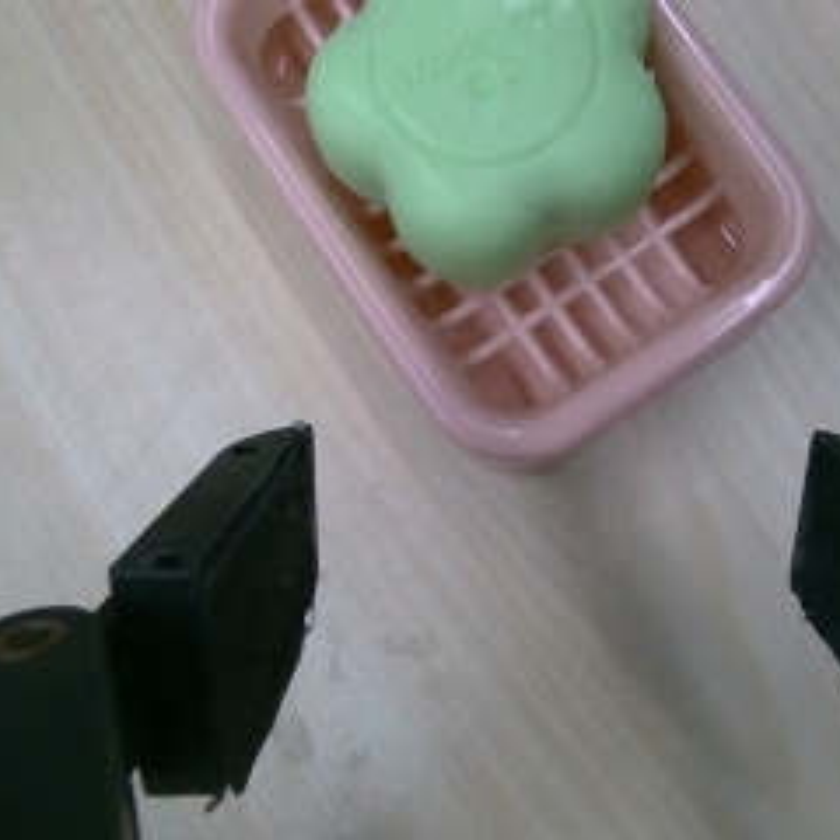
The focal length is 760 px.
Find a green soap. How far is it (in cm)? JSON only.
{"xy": [491, 124], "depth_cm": 12.7}
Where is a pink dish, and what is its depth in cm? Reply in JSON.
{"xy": [652, 344], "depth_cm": 14.3}
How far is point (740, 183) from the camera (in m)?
0.15
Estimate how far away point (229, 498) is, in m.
0.07
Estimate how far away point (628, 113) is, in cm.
12.8
